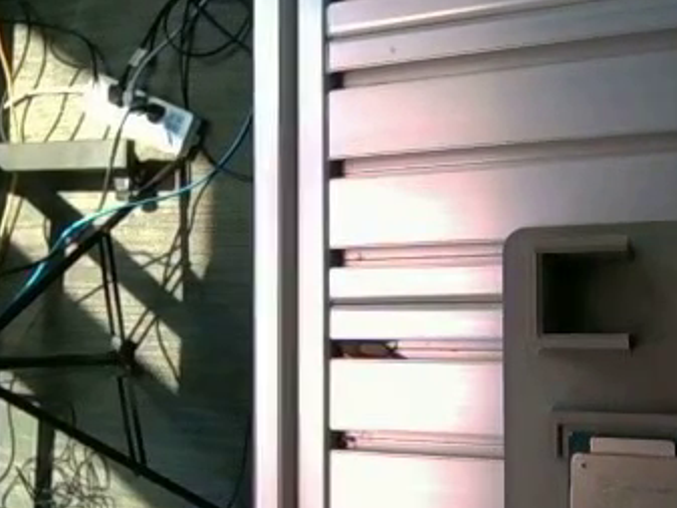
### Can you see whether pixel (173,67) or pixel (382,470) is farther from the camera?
pixel (173,67)

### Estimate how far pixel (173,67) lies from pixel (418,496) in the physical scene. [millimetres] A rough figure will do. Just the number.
1283

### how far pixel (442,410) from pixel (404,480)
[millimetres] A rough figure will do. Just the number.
38

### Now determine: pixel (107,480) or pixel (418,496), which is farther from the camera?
pixel (107,480)

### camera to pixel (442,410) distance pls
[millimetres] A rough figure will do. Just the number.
362

